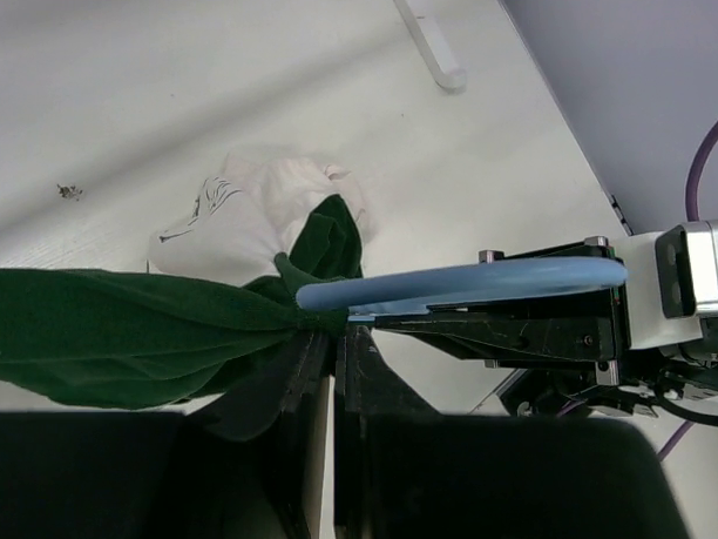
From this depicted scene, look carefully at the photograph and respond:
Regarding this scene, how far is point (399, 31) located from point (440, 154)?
6.60 inches

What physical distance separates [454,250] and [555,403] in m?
0.239

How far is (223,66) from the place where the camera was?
498mm

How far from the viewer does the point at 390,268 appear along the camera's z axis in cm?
54.4

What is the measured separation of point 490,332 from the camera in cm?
25.6

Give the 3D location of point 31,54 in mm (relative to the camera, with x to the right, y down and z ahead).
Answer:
(-309, -202, 426)

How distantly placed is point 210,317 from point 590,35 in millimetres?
695

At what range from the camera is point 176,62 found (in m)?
0.479

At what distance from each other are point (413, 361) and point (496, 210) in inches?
9.26

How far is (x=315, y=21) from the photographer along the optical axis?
54.9 centimetres

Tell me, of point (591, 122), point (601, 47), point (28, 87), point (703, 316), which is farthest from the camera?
point (591, 122)

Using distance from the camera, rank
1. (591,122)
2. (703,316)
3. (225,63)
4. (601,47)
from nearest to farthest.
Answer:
(703,316), (225,63), (601,47), (591,122)

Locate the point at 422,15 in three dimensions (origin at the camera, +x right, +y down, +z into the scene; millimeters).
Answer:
(83, -327, 597)

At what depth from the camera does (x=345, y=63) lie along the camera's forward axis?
558 millimetres

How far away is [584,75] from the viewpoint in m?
0.677

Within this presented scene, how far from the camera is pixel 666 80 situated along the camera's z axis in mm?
599

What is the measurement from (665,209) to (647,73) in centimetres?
20.3

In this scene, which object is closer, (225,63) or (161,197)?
(161,197)

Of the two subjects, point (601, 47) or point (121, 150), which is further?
point (601, 47)

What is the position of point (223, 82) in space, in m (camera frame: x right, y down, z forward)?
(-0.147, -0.202, 0.495)

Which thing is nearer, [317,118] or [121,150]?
[121,150]

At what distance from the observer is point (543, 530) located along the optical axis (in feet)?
0.094

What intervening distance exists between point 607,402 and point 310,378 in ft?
1.661
